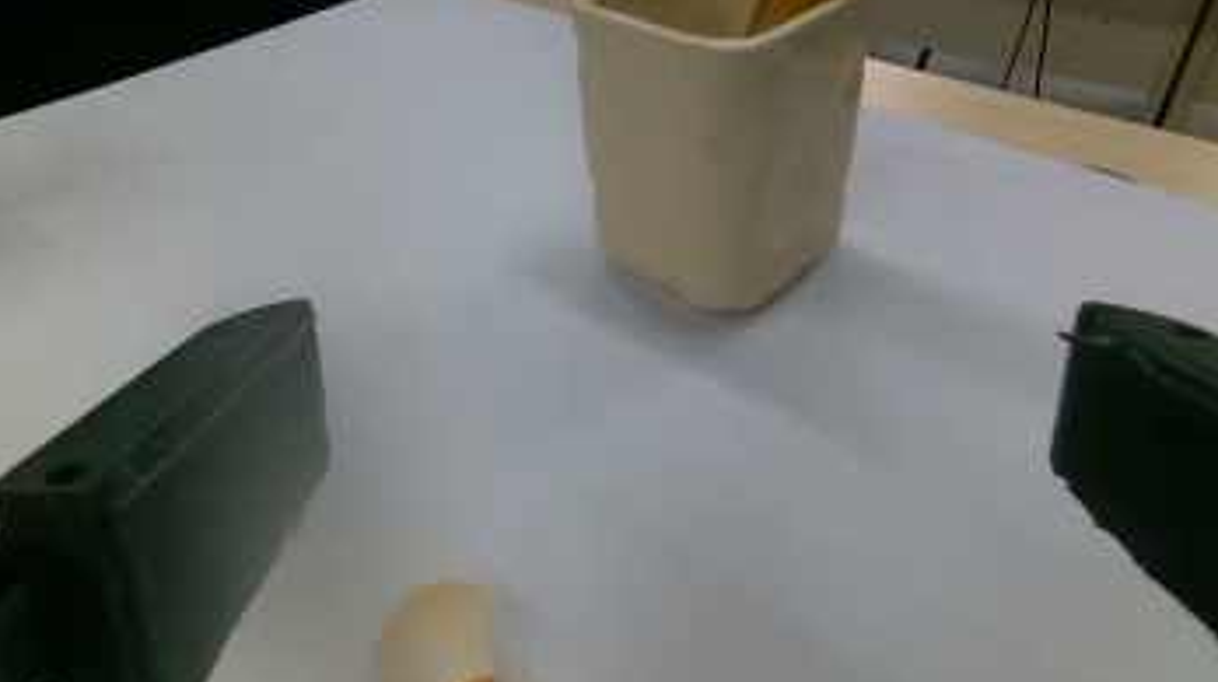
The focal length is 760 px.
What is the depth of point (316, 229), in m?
0.356
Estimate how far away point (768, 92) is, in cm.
22.6
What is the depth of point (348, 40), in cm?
55.0
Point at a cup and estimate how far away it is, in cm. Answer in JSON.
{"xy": [722, 134], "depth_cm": 23.1}
